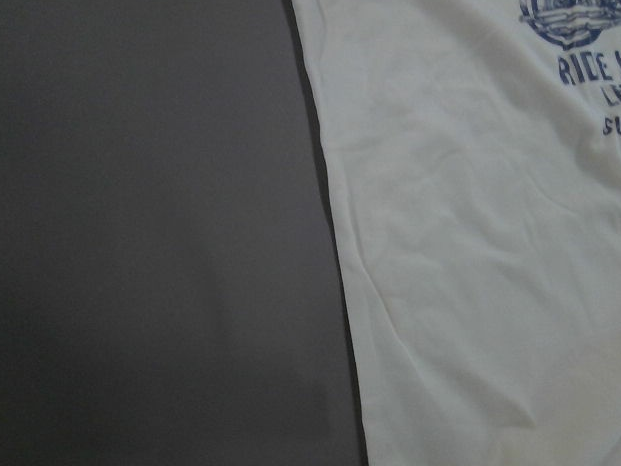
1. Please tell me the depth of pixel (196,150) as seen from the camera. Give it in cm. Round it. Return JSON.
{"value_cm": 21}
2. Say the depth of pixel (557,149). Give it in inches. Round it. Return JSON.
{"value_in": 9}
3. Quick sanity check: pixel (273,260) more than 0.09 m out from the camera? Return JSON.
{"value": true}
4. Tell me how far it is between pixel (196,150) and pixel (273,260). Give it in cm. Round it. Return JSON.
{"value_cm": 6}
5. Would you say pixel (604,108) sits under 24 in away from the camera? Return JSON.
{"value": true}
